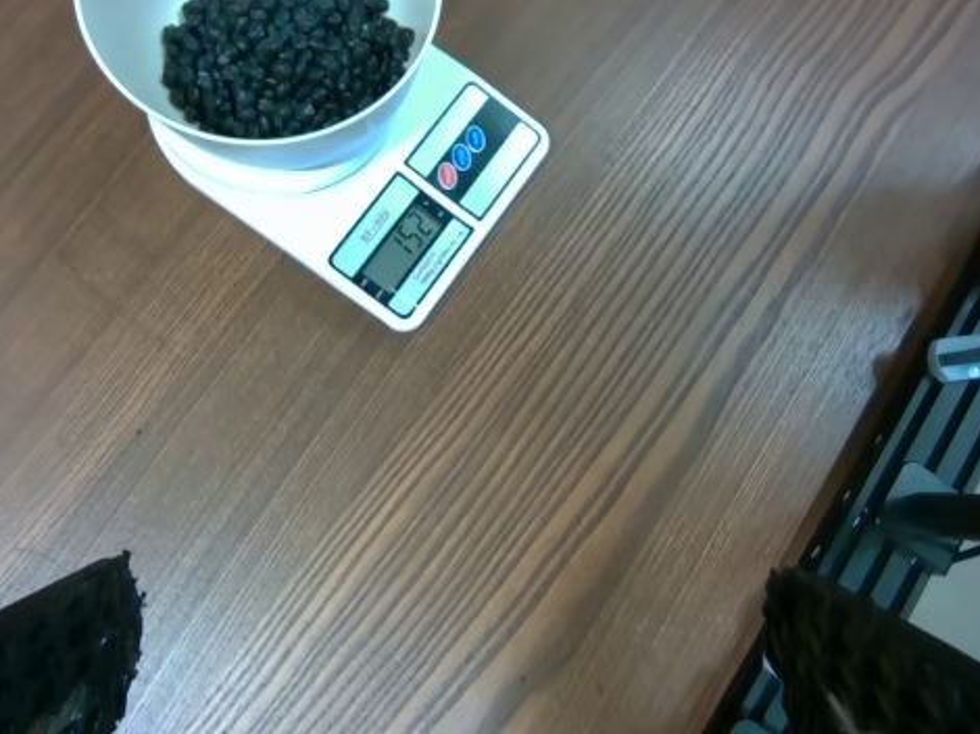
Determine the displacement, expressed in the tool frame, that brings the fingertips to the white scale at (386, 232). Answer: You'd move 4.6 centimetres to the left, 3.0 centimetres down and 30.2 centimetres forward.
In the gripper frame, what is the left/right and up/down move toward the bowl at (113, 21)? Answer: To center the bowl at (113, 21) on the tool axis, the gripper moves 17.0 centimetres to the left and 7.7 centimetres up.
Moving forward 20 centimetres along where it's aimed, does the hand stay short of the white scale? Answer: Yes.
